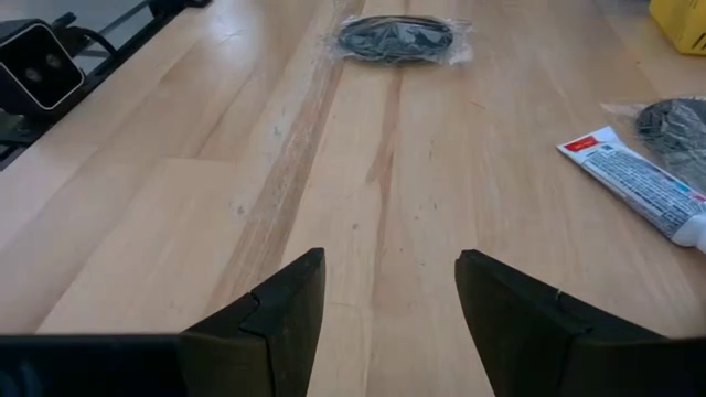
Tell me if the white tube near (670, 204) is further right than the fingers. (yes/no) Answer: Yes
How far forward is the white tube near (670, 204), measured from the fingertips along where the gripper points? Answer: 6 cm
